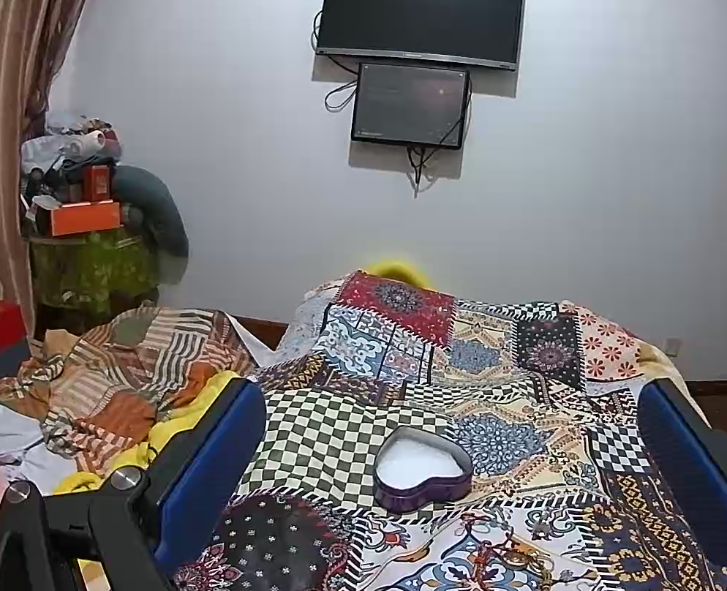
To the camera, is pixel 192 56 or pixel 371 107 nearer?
pixel 371 107

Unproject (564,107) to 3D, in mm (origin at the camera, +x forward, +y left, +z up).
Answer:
(1405, -708, 682)

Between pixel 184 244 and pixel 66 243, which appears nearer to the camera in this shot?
pixel 66 243

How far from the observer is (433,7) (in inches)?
52.31

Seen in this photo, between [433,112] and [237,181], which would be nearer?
[433,112]

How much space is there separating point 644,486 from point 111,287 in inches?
65.70

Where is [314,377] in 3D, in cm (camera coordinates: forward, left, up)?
(63.5, 7.2, -11.6)

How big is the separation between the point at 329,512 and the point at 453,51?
4.808 feet

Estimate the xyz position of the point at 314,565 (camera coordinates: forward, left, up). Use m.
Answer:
(0.316, 0.050, -0.217)

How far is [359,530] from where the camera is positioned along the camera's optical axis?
0.364 m

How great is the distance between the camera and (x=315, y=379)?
2.092 ft

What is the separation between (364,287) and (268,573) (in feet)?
2.356

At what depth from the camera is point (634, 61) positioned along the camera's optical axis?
1.295m

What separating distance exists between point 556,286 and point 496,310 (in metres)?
0.776

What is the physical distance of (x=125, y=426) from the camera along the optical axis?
0.731 meters

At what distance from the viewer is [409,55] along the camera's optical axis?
1.394 meters

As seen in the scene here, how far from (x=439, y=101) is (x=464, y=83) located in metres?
0.107

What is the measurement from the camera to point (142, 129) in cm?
169.7

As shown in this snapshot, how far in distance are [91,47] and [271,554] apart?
2269mm

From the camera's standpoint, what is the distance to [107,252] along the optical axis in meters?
1.447

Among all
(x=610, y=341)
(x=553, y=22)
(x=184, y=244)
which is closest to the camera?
(x=610, y=341)

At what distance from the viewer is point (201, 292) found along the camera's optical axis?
6.108 feet

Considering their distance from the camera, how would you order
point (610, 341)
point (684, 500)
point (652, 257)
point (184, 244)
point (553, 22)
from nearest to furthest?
point (684, 500)
point (610, 341)
point (553, 22)
point (652, 257)
point (184, 244)
